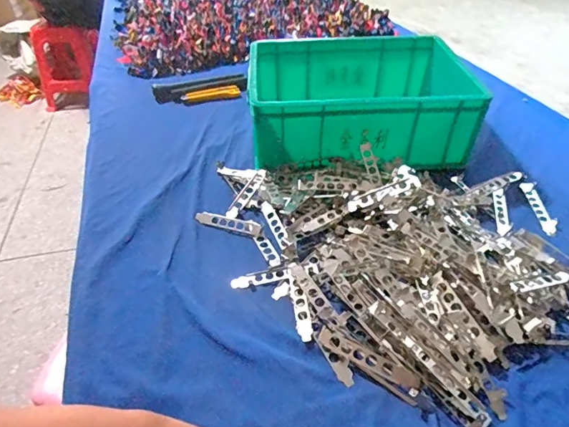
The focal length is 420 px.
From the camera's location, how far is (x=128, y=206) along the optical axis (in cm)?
72.7

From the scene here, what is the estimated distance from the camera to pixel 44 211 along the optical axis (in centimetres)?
196.1

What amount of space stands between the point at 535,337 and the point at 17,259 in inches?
71.06

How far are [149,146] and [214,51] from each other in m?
0.508

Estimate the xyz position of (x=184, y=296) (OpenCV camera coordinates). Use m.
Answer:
(-0.140, 0.115, 0.583)

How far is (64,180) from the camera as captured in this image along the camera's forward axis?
2.136 metres

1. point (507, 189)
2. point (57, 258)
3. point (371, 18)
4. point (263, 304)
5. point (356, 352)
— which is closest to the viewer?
point (356, 352)

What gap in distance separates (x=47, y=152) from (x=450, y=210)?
224.6cm

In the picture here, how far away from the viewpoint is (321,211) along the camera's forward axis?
68.3 centimetres

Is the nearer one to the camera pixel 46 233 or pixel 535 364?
pixel 535 364

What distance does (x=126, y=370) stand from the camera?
49.4 centimetres

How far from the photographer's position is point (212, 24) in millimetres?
1431

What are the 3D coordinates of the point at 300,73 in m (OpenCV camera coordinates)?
(0.037, -0.319, 0.971)

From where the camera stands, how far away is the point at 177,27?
54.63 inches

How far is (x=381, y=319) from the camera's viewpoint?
0.515 m

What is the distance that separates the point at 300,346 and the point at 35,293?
54.33 inches

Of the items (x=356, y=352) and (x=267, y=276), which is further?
(x=267, y=276)

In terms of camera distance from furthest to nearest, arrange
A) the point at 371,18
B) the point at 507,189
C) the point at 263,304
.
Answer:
the point at 371,18 > the point at 507,189 > the point at 263,304

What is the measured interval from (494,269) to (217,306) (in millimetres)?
371

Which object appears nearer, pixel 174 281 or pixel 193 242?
pixel 174 281

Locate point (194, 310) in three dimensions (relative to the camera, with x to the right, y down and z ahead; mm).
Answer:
(-122, 131, 565)

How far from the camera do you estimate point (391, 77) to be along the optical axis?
3.232ft

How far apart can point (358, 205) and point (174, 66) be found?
31.21 inches
